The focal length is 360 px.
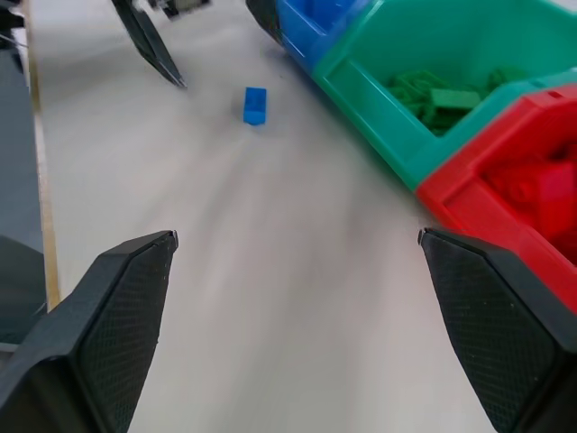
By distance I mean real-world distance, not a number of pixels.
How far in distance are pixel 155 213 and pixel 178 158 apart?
0.048m

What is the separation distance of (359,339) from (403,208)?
3.61 inches

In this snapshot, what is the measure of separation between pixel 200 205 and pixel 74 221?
0.071m

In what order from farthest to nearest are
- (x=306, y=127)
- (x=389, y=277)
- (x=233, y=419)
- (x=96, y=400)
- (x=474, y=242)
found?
(x=306, y=127) → (x=389, y=277) → (x=233, y=419) → (x=474, y=242) → (x=96, y=400)

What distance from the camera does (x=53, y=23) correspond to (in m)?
0.340

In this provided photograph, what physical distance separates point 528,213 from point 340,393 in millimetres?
126

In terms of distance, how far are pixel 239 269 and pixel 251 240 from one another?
2.0 centimetres

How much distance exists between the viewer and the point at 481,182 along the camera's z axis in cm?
18.3

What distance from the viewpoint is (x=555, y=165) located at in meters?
0.174

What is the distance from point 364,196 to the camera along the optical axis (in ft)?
0.747

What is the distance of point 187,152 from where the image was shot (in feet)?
0.800

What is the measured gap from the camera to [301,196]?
0.225m

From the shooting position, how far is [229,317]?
0.562 feet

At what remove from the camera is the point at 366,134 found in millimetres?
231

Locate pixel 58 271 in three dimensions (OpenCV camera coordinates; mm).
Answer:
(-115, 29, 180)

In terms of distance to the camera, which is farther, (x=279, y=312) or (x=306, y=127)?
(x=306, y=127)

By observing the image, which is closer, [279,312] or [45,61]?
[279,312]

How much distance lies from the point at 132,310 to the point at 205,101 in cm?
23.9

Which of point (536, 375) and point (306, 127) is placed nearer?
point (536, 375)

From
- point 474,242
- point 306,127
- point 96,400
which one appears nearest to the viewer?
point 96,400

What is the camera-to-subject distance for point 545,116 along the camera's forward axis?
0.577 ft

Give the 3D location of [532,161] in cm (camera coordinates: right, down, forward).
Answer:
(13.1, -2.9, 18.7)

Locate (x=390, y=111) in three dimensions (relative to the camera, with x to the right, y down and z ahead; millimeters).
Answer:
(66, -64, 219)
